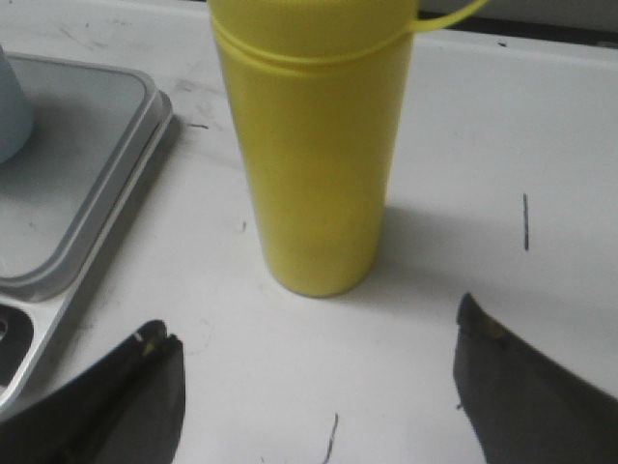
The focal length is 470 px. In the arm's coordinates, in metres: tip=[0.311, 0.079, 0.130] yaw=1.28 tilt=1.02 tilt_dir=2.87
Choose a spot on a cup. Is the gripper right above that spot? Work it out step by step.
Cup: at (314, 68)
Going straight down, the gripper lands at: (328, 454)
Gap right in the image ≈ 0.001 m
Gap up in the image ≈ 0.065 m
Image right, in the arm's axes = (cos(yaw), sin(yaw)) = (cos(1.28), sin(1.28)) = (0.287, 0.958)
Image up, in the arm's axes = (-sin(yaw), cos(yaw)) = (-0.958, 0.287)
Move = gap right * image right + gap up * image up = 0.001 * (0.287, 0.958) + 0.065 * (-0.958, 0.287) = (-0.062, 0.020) m
Goal = tip + move = (0.311, 0.079) + (-0.062, 0.020) = (0.249, 0.099) m
Distance to move = sqrt((-0.062)^2 + 0.020^2) = 0.065 m
Lined up (within 0.02 m)? 0.065 >= 0.02, so no
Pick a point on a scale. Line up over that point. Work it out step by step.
Scale: at (101, 116)
Going straight down, the gripper lands at: (328, 454)
Gap right in the image ≈ -0.122 m
Gap up in the image ≈ 0.167 m
Image right, in the arm's axes = (cos(yaw), sin(yaw)) = (cos(1.28), sin(1.28)) = (0.287, 0.958)
Image up, in the arm's axes = (-sin(yaw), cos(yaw)) = (-0.958, 0.287)
Move = gap right * image right + gap up * image up = -0.122 * (0.287, 0.958) + 0.167 * (-0.958, 0.287) = (-0.195, -0.069) m
Goal = tip + move = (0.311, 0.079) + (-0.195, -0.069) = (0.116, 0.010) m
Distance to move = sqrt((-0.195)^2 + (-0.069)^2) = 0.207 m
Lined up to begin with (within 0.02 m)? 0.207 >= 0.02, so no
